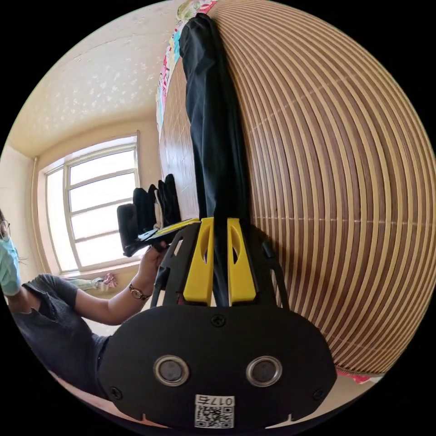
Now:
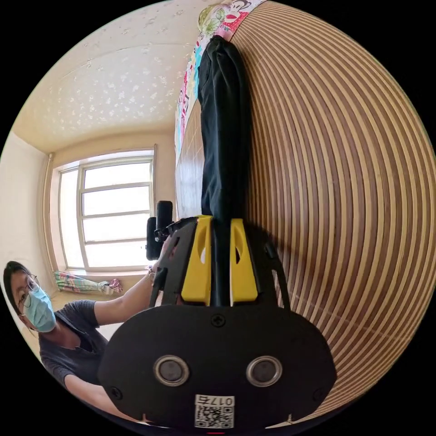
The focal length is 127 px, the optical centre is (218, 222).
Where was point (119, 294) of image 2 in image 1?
[115, 290]
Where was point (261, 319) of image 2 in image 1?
on the gripper
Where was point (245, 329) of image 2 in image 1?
on the gripper
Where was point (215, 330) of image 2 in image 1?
on the gripper
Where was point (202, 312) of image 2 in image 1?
on the gripper
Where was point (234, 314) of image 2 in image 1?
on the gripper
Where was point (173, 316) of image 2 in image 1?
on the gripper
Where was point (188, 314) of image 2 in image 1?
on the gripper
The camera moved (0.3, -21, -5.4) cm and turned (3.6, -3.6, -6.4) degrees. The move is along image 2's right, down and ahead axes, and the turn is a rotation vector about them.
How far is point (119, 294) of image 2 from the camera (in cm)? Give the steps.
In image 1: (115, 290)
Lens distortion: too large to triangulate
Estimated depth: about 145.4 cm
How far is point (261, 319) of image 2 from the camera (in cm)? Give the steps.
In image 1: it moves with the camera, so can't triangulate
Estimated depth: about 4.4 cm
